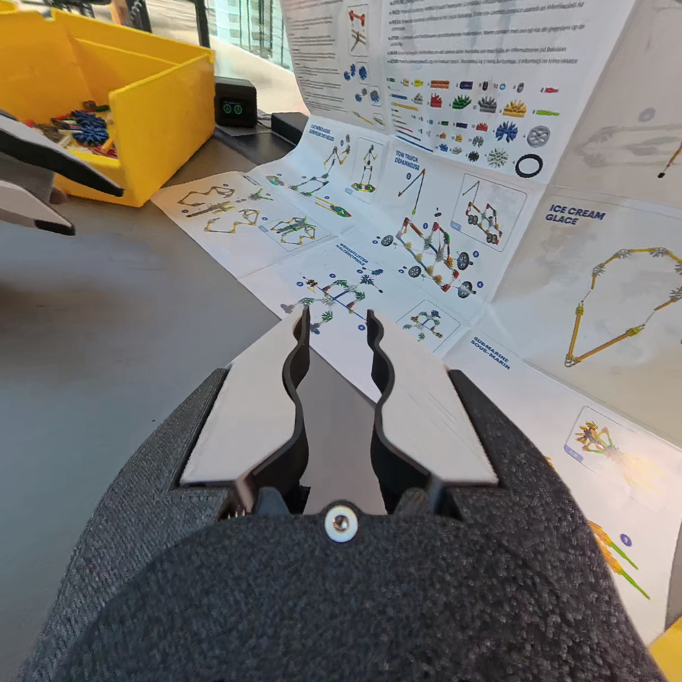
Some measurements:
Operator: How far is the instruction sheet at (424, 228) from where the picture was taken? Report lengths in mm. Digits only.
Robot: 326
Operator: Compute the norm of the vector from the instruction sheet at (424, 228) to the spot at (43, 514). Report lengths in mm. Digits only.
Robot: 373
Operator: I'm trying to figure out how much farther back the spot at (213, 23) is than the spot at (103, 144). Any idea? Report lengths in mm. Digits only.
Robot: 3713
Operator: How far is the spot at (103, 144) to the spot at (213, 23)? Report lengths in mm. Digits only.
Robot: 5859
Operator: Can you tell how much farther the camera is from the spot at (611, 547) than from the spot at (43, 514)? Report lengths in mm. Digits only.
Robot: 39
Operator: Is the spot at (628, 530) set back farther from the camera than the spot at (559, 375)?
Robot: No.
